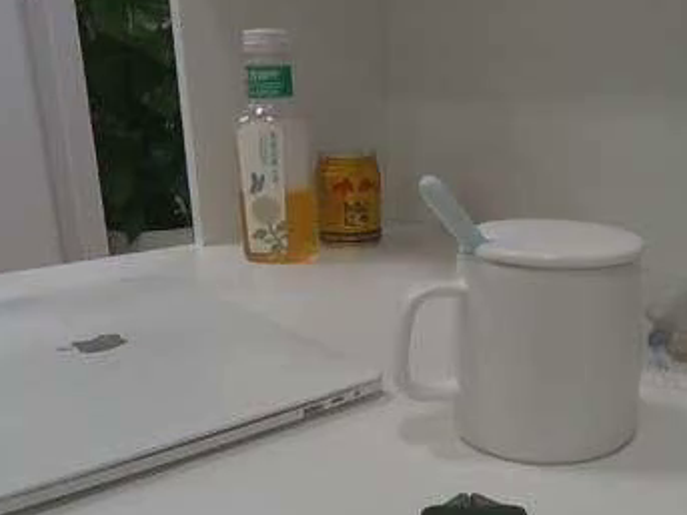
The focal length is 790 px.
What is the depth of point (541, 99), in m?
0.728
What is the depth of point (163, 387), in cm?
41.6
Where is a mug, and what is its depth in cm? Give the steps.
Location: (545, 391)
Opposite edges: (397, 342), (641, 342)
Apparent size = 641 - 397 = 244 px
Real size: about 11.1 cm
Depth = focal length * real size / apparent size = 790 * 11.1 / 244 = 35.9 cm
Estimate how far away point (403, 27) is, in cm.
84.9
